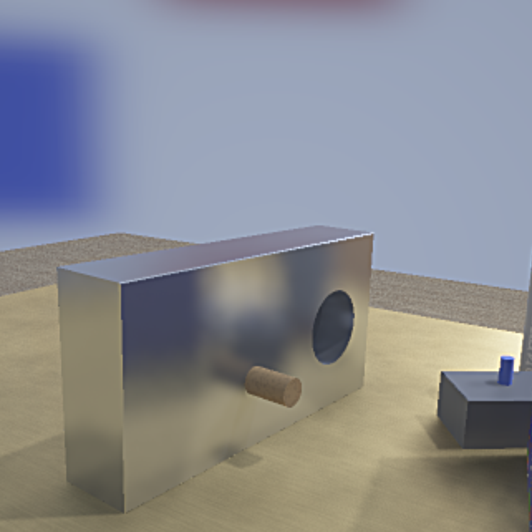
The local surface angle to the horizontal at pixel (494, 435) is 90 deg.
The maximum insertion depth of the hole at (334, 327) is 25 millimeters.
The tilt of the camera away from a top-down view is 78 deg.
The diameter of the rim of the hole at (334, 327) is 46 millimeters.
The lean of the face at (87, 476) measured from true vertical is 0 deg.
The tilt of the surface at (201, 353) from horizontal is 90 deg.
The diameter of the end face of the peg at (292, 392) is 15 millimeters.
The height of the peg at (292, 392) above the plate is 25 millimeters.
